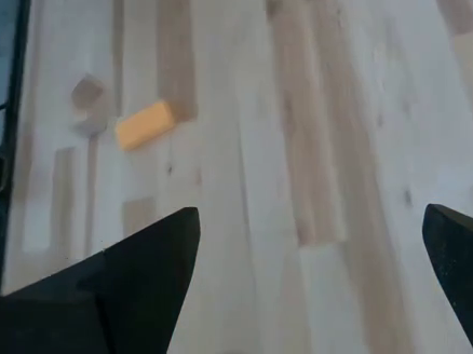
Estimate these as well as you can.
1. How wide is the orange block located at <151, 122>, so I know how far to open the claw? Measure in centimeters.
3.2 cm
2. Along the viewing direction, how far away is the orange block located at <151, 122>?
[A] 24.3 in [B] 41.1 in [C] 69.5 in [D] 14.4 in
[D]
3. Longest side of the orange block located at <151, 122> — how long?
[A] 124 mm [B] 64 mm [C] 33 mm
[B]
